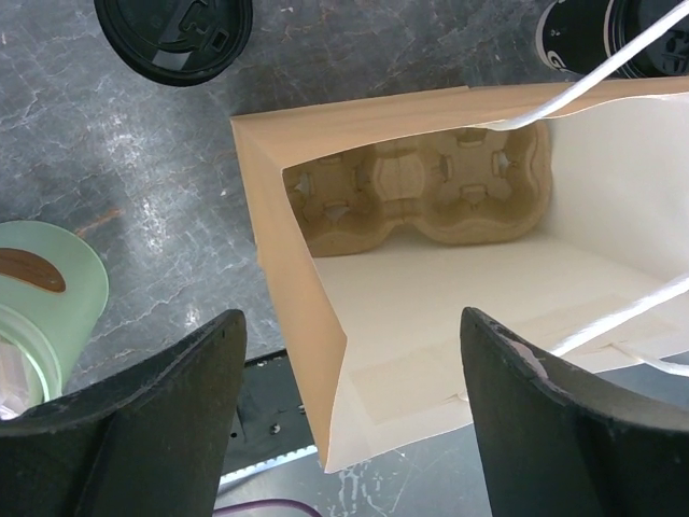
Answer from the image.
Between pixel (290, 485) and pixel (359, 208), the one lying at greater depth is pixel (290, 485).
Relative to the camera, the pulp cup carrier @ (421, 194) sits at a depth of 35.1 cm.
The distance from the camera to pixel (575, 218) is 31.1 cm.
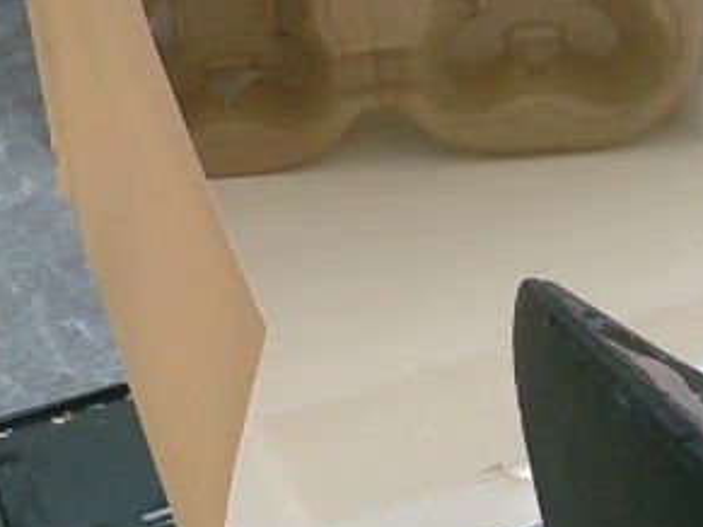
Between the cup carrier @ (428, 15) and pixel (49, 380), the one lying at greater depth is pixel (49, 380).
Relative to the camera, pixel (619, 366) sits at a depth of 11.2 cm.
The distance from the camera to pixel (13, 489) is 45.5 cm.
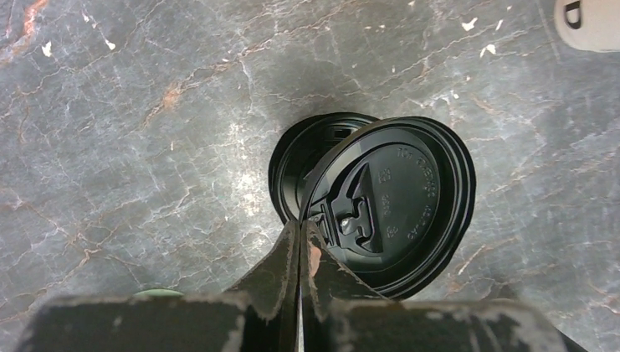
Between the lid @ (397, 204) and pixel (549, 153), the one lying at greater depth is pixel (549, 153).
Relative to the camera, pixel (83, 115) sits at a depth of 27.9 cm.
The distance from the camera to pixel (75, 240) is 30.0 cm.
